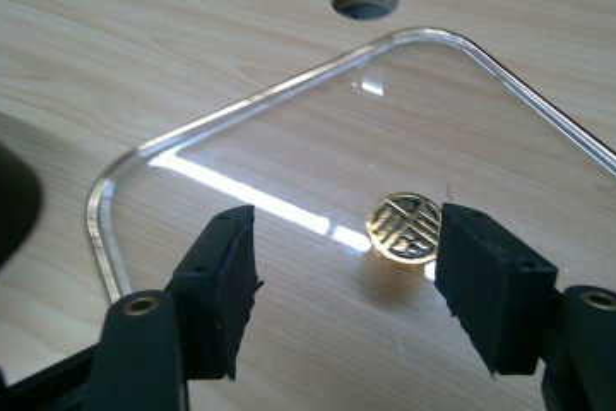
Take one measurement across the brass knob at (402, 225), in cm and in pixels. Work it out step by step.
Physical size ≈ 3.0 cm
Edges: (397, 260), (408, 192)
Size in pixels = √((408 - 397)² + (260 - 192)²) = 69 px
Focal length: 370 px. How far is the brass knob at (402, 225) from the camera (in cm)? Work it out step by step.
Depth = focal length × physical size / size in pixels = 370 × 3.0 / 69 = 16.1 cm
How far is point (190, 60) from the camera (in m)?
0.253
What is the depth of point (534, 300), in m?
0.069
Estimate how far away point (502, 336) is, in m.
0.071
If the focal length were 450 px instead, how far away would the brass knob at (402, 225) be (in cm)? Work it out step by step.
Depth = focal length × physical size / size in pixels = 450 × 3.0 / 69 = 19.6 cm
